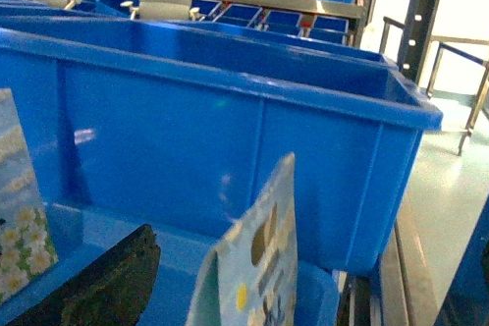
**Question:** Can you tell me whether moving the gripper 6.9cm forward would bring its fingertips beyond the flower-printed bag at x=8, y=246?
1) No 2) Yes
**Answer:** 1

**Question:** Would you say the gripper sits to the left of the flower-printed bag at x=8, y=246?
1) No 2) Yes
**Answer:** 1

